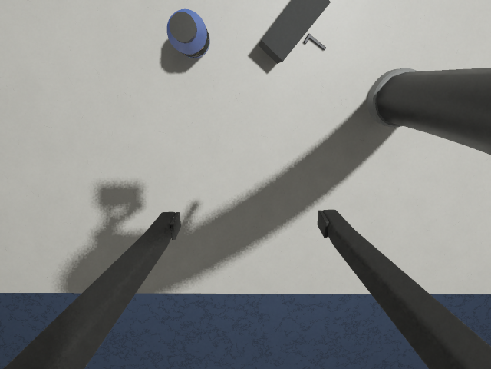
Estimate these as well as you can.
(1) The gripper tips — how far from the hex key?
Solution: 36.0 cm
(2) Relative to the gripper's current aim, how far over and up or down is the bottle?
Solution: left by 6.6 cm, up by 12.5 cm
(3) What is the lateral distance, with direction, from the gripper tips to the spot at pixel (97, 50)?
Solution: left by 21.9 cm
